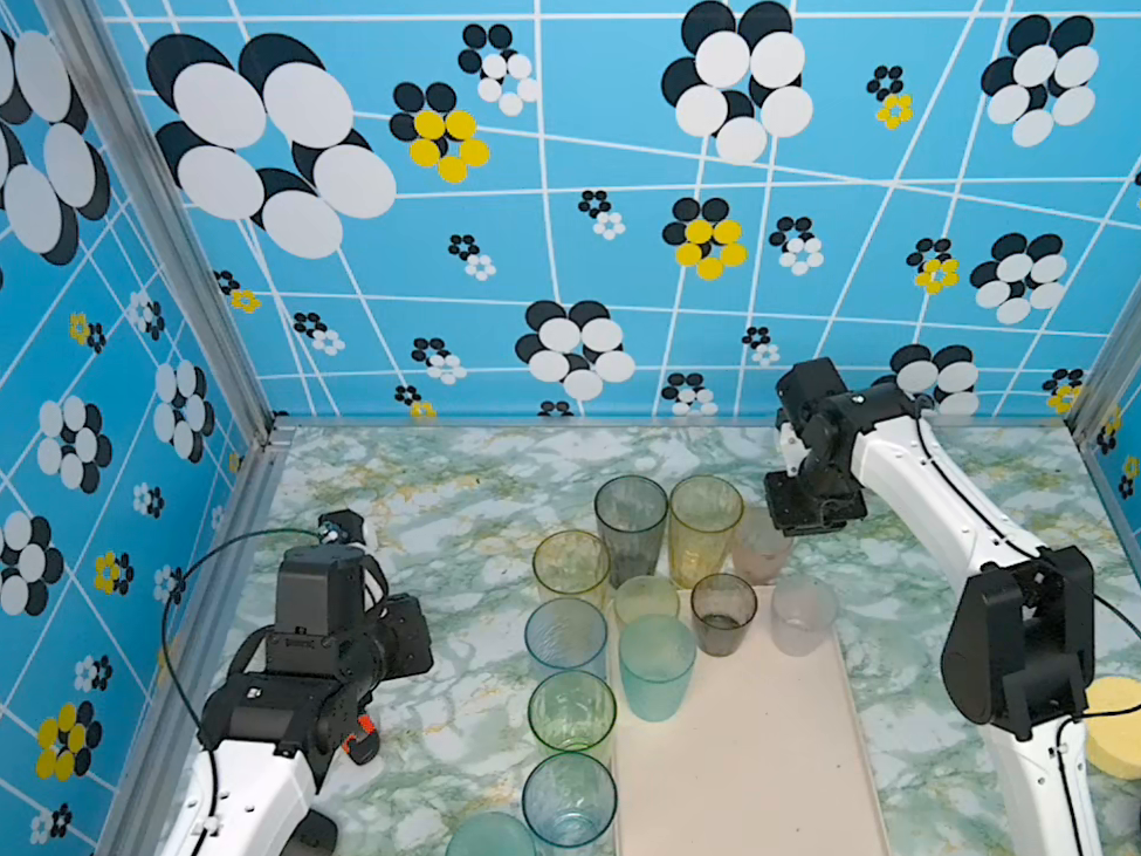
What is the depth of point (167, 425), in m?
1.063
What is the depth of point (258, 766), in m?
0.516
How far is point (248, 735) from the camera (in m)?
0.531
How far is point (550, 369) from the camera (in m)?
1.205
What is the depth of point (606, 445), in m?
1.209
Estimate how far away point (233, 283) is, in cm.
109.3
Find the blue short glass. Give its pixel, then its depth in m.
(562, 632), 0.929 m
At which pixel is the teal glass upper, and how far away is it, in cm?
(660, 657), 93.9 cm
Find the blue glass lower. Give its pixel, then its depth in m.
(568, 808), 0.860 m
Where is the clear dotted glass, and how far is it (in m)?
(801, 611), 1.009 m
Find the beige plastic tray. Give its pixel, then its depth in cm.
(736, 810), 87.7 cm
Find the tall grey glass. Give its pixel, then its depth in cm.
(630, 529), 95.7 cm
